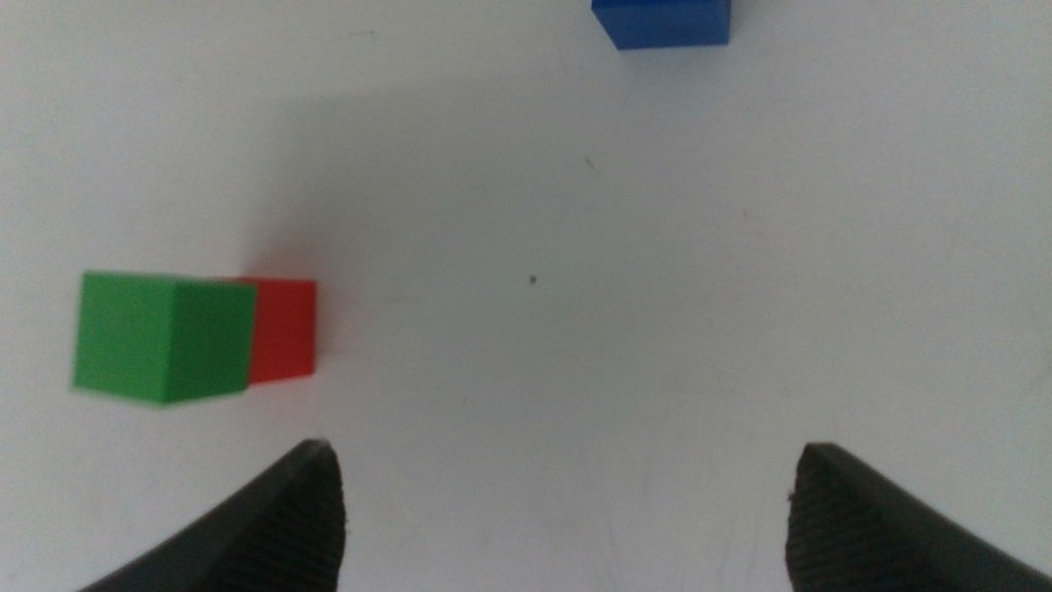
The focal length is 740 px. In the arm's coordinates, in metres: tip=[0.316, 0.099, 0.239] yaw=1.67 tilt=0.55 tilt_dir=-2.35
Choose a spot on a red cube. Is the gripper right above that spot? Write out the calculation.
Red cube: pixel (286, 296)
Going straight down, the gripper lands at: (725, 398)
Error right in the picture ≈ -0.198 m
Error up in the picture ≈ 0.044 m
Picture right, in the arm's axes = (cos(yaw), sin(yaw)) = (cos(1.67), sin(1.67)) = (-0.099, 0.995)
Picture up, in the arm's axes = (-sin(yaw), cos(yaw)) = (-0.995, -0.099)
Move = error right × picture right + error up × picture up = -0.198 × (-0.099, 0.995) + 0.044 × (-0.995, -0.099) = (-0.024, -0.201) m
New position = tip + move = (0.316, 0.099) + (-0.024, -0.201) = (0.292, -0.102) m
Distance to move = √((-0.024)² + (-0.201)²) = 0.202 m
Lined up (within 0.02 m)? 0.202 ≥ 0.02, so no
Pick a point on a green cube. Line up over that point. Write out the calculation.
Green cube: pixel (166, 323)
Going straight down, the gripper lands at: (725, 398)
Error right in the picture ≈ -0.186 m
Error up in the picture ≈ 0.030 m
Picture right, in the arm's axes = (cos(yaw), sin(yaw)) = (cos(1.67), sin(1.67)) = (-0.099, 0.995)
Picture up, in the arm's axes = (-sin(yaw), cos(yaw)) = (-0.995, -0.099)
Move = error right × picture right + error up × picture up = -0.186 × (-0.099, 0.995) + 0.030 × (-0.995, -0.099) = (-0.011, -0.188) m
New position = tip + move = (0.316, 0.099) + (-0.011, -0.188) = (0.305, -0.089) m
Distance to move = √((-0.011)² + (-0.188)²) = 0.188 m
Lined up before the move (within 0.02 m)? 0.188 ≥ 0.02, so no
